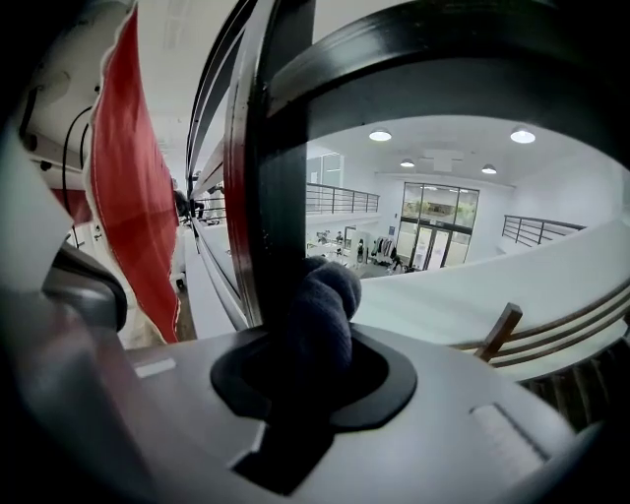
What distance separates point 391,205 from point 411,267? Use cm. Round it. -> 332 cm
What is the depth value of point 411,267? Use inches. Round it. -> 271 in
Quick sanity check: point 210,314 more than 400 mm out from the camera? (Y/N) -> Y
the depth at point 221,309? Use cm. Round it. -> 60 cm
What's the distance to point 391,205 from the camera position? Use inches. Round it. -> 269 in
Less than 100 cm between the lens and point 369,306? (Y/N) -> N
